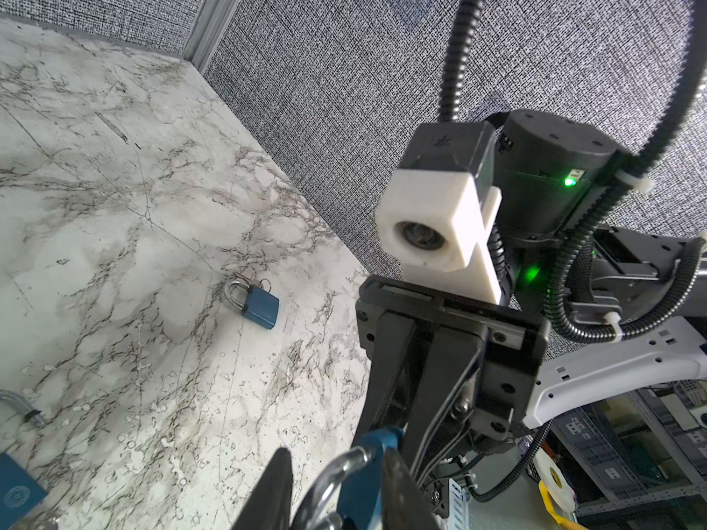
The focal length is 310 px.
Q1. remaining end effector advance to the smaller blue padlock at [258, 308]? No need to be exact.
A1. 26 cm more.

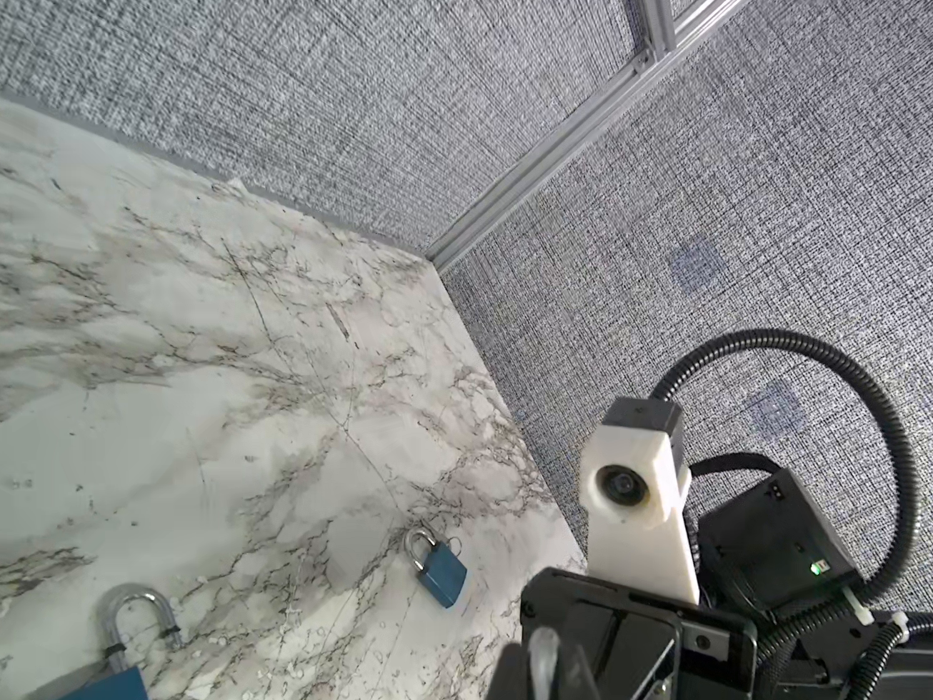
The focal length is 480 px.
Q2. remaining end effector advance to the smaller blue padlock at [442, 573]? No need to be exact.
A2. 26 cm more.

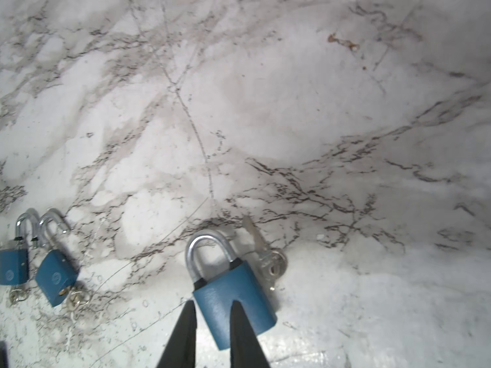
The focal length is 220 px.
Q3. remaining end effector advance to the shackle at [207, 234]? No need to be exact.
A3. 6 cm more.

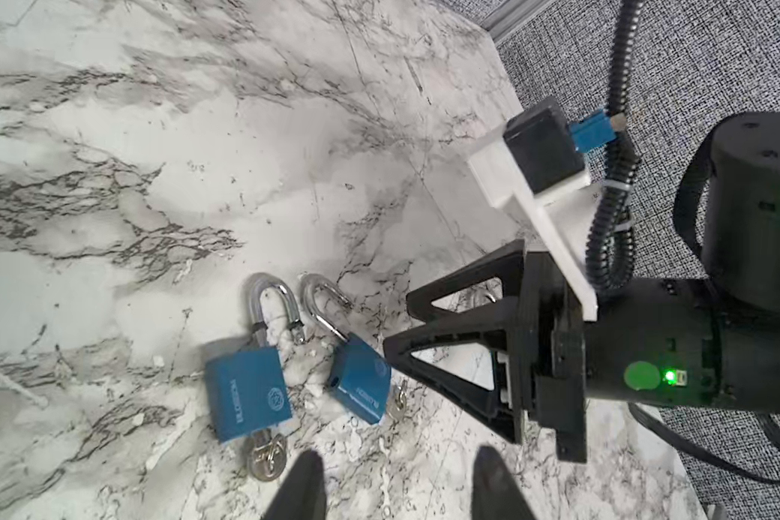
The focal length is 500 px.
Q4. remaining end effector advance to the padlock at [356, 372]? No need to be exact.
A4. 15 cm more.

